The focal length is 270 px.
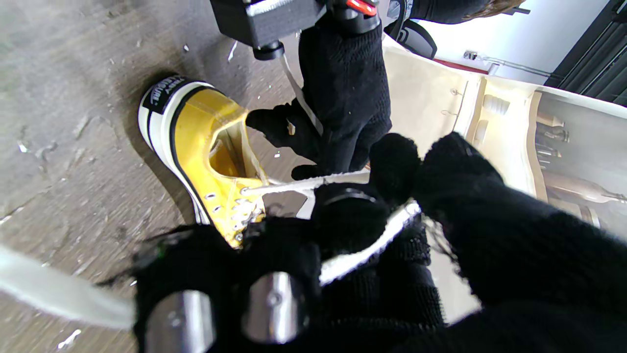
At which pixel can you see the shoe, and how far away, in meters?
[205, 147], 0.177 meters

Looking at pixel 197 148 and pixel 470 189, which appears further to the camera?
pixel 197 148

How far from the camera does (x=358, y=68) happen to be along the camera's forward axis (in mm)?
169

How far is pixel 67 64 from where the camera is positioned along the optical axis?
0.132 meters

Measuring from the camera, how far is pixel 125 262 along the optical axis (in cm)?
21.5

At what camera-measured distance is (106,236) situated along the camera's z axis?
19.0 centimetres

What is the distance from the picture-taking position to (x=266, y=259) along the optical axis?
64mm

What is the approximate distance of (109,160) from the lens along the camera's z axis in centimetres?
17.2

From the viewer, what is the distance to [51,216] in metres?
0.149

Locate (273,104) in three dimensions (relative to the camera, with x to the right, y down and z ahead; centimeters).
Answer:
(-5.5, -11.0, 38.5)

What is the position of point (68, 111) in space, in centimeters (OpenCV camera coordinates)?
(-12.9, -3.7, 14.0)

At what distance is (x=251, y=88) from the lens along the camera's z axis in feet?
1.031

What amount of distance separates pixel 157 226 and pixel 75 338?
0.307 ft

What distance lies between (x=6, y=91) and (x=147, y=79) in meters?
0.076

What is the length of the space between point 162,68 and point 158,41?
17 mm

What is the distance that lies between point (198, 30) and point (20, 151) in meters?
0.141

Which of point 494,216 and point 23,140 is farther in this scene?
point 23,140

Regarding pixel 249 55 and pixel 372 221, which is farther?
pixel 249 55
